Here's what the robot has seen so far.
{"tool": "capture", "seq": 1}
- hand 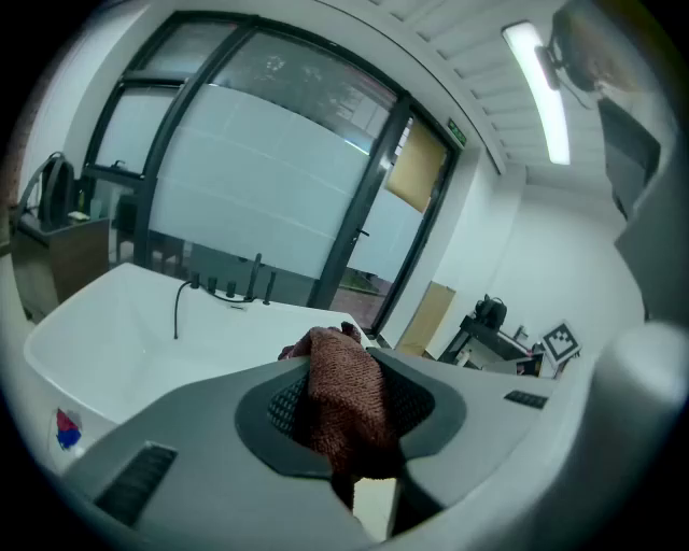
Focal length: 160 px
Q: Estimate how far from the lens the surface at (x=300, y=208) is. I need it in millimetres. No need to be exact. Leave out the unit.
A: 1165
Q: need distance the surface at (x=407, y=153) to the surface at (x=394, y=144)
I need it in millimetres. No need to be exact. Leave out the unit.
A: 167
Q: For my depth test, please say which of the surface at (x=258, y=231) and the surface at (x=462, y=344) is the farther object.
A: surface at (x=462, y=344)
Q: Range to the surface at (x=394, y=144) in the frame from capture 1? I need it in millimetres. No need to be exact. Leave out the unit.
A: 1158
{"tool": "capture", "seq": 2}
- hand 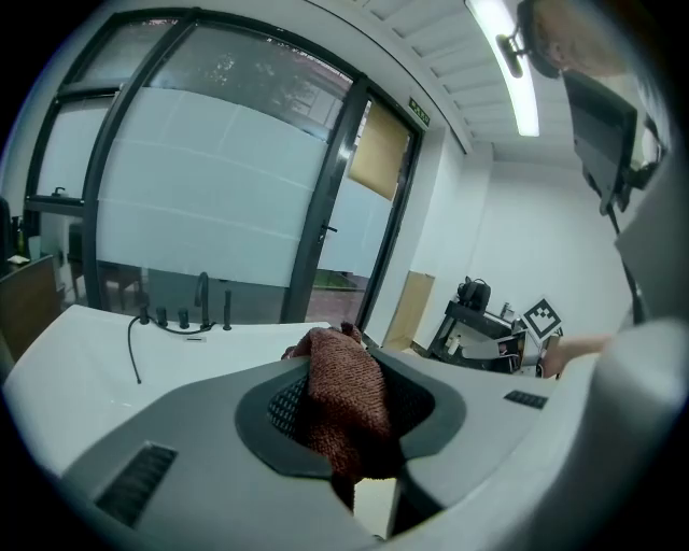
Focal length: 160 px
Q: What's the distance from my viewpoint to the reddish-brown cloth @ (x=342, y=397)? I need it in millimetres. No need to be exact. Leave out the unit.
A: 61
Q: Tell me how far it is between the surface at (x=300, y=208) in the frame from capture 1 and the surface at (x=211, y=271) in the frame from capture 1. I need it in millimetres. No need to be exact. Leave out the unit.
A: 877
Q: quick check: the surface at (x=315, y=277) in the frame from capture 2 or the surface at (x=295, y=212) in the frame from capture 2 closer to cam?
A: surface at (x=295, y=212) in the frame from capture 2
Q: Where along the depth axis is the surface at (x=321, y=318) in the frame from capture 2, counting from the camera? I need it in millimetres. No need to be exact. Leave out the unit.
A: 1547
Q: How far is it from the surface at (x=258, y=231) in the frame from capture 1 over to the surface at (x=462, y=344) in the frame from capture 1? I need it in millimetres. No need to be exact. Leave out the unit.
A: 2372
